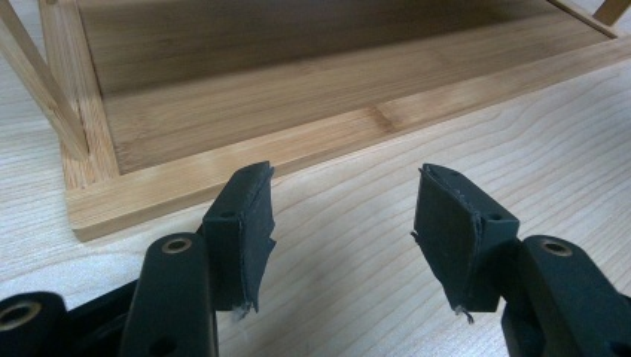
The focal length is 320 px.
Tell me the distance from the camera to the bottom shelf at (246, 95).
0.186 m.
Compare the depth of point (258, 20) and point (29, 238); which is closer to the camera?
Point (29, 238).
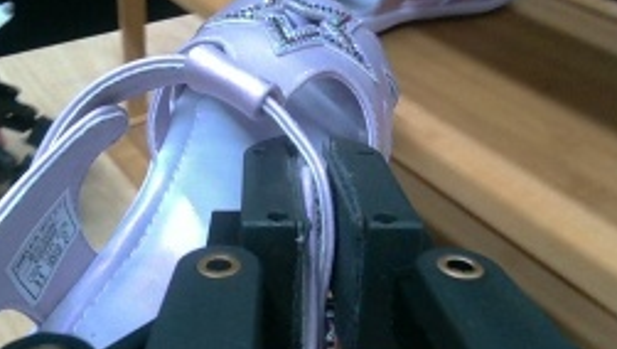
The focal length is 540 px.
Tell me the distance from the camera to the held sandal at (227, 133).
0.132 m.
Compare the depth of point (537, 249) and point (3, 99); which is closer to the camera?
Point (537, 249).
